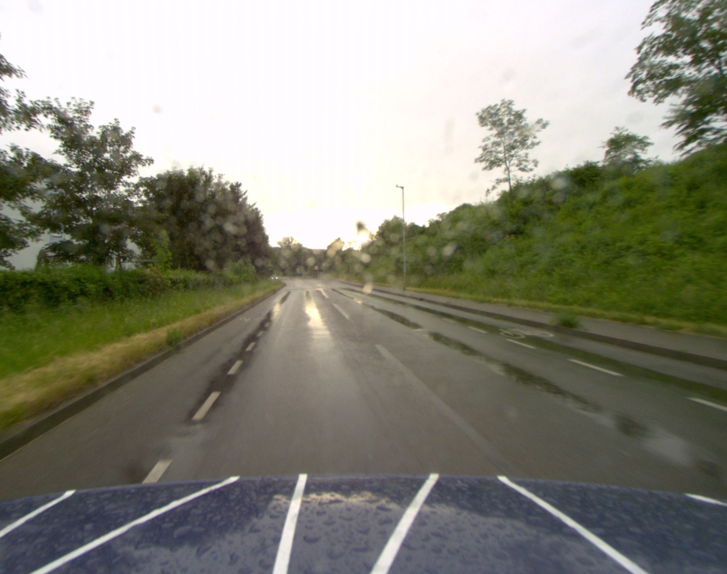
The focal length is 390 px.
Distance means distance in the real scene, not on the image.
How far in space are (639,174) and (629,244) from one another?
1320 cm

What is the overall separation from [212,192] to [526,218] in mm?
23311

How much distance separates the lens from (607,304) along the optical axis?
1275 cm

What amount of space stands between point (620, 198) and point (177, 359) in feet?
73.7

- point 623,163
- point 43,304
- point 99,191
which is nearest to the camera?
point 43,304

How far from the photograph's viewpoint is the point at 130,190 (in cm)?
1501

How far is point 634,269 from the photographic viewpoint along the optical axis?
44.3 ft

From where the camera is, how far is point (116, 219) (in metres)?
13.3

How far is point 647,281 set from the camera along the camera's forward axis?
12.4 meters

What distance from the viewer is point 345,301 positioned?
2242 centimetres

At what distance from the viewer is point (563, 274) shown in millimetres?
16108

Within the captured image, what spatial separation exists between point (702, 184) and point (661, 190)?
7.70ft

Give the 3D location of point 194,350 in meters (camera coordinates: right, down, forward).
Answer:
(-4.02, 1.49, 8.60)

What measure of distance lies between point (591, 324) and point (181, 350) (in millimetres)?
9028

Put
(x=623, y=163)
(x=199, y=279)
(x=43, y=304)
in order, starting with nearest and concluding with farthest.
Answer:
(x=43, y=304) < (x=199, y=279) < (x=623, y=163)

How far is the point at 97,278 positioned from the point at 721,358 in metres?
15.7

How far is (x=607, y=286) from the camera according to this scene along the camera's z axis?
43.7 feet

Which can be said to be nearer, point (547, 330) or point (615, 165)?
point (547, 330)

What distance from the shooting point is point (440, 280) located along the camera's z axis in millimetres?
27494

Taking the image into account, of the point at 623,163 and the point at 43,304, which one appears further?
the point at 623,163

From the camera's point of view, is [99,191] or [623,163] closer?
[99,191]

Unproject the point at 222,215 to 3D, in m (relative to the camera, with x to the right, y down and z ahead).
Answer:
(-12.00, -6.01, 31.06)

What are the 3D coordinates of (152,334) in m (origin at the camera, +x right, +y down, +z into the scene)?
(-5.30, 1.18, 8.96)
